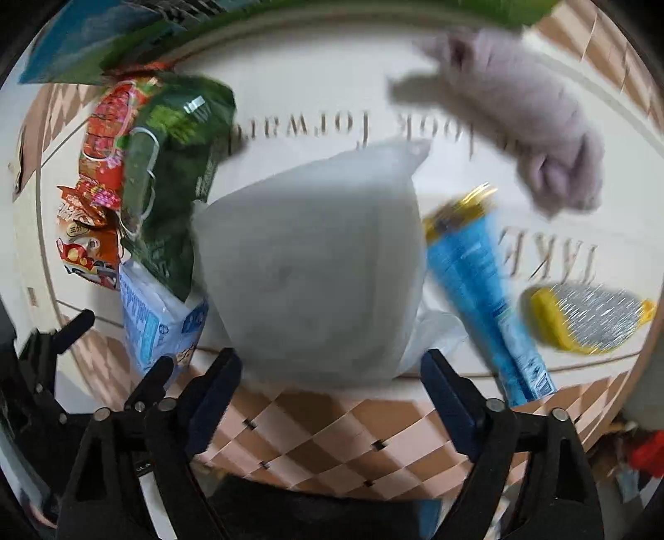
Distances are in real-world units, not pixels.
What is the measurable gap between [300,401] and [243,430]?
0.08 meters

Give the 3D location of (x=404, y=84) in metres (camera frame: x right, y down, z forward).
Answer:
(0.036, -0.093, 0.091)

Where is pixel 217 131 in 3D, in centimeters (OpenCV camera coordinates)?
(-5.9, -7.9, 10.9)

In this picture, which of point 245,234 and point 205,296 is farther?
point 205,296

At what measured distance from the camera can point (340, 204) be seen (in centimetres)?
11.6

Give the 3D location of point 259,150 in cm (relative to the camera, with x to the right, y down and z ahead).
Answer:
(-3.5, -6.6, 11.4)

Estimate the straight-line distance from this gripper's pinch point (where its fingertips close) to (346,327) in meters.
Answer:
0.01

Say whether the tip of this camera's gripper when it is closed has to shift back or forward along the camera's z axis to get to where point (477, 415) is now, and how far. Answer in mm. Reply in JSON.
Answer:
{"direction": "back", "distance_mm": 65}

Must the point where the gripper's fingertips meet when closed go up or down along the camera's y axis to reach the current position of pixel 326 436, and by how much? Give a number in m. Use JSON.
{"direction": "down", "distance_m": 0.084}

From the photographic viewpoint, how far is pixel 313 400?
6.34 inches

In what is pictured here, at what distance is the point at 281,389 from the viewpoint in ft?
0.53

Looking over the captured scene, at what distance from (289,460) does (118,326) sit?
0.21 metres

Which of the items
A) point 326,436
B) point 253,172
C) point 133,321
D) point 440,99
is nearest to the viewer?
point 440,99

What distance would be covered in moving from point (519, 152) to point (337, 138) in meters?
0.09

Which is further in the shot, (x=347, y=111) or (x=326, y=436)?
(x=326, y=436)

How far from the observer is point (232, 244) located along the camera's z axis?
131mm

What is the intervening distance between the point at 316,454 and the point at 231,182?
0.21 m

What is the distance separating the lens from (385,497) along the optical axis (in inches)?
7.86

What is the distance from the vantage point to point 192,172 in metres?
0.12

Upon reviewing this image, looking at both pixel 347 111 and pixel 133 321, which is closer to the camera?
pixel 347 111

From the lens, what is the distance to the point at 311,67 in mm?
95

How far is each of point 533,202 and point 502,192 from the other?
0.067ft

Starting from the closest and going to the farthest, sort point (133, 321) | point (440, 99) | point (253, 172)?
point (440, 99) → point (253, 172) → point (133, 321)

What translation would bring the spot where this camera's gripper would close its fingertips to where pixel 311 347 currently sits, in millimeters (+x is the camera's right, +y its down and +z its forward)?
(-11, 1, 12)

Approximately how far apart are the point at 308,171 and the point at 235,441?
239mm

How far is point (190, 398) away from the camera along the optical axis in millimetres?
72

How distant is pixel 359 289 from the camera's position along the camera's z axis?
0.13m
